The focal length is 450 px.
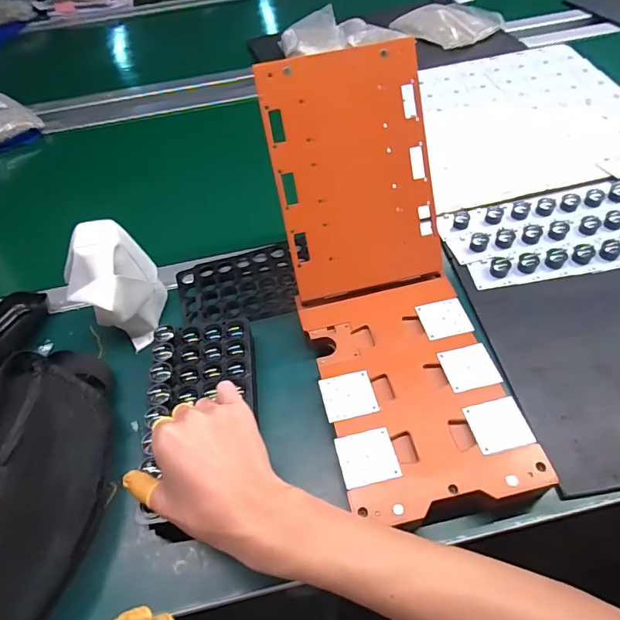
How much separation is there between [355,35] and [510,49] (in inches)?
11.82

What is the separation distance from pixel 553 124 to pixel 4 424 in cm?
81.7

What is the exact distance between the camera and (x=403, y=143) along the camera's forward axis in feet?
1.510

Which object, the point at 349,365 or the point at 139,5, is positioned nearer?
the point at 349,365

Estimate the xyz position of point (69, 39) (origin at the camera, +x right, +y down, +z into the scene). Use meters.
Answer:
(-0.677, -0.760, 1.265)

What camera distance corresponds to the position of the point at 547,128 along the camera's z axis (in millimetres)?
694

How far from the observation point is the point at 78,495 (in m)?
0.389

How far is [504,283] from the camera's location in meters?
0.526

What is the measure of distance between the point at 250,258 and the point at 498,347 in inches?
12.32

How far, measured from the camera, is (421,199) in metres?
0.474

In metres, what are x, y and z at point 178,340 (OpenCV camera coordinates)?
(-0.137, 0.032, 0.470)

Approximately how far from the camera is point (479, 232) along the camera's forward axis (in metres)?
0.570

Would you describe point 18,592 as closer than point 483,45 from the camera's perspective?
Yes

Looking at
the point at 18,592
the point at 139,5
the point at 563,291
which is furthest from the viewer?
the point at 139,5

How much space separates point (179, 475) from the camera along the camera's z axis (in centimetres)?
31.3

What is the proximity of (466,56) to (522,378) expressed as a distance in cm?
68.5

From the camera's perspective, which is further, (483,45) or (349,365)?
(483,45)

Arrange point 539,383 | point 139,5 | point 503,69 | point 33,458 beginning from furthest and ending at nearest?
point 139,5 → point 503,69 → point 539,383 → point 33,458

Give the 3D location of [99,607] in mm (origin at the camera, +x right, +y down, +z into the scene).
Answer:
(-171, 241, 364)

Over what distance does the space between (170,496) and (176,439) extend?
4.0 cm

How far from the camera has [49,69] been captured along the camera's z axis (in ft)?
4.107

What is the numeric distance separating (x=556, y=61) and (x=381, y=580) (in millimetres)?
893

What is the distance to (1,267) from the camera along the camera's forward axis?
3.505 ft
